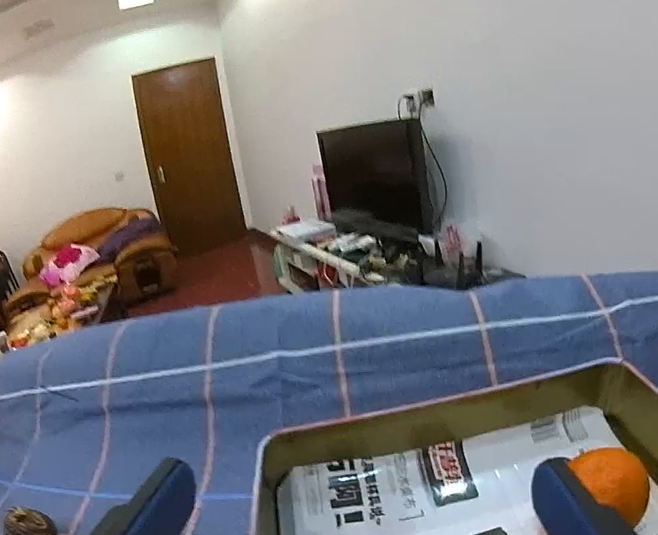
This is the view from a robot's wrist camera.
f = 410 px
- How far from the camera would you say point (95, 161) is? Answer in a sentence.
- Point (95, 161) is at a depth of 3.60 metres.
- Judge whether point (85, 371) lies more than 0.1 metres away from the camera. Answer yes or no.
- yes
- Looking at this photo, what's the depth of point (150, 73)? Answer in a sentence.
- Point (150, 73) has a depth from the camera of 3.68 metres.
- how far away is point (85, 371) from point (257, 222)
Answer in a sentence.
- The actual distance between point (257, 222) and point (85, 371) is close to 4.06 metres.
- Which of point (174, 258) and point (223, 429) is at the front, depth-wise? Answer in a sentence.
- From the camera's viewpoint, the closer of point (174, 258) and point (223, 429) is point (223, 429).
- What's the camera depth reading for point (257, 222)? Answer in a sentence.
- Point (257, 222) appears at a camera distance of 4.26 metres.
- At what distance from the camera does point (101, 252) appear? Answer in a sentence.
- In camera coordinates, point (101, 252) has a depth of 3.11 metres.
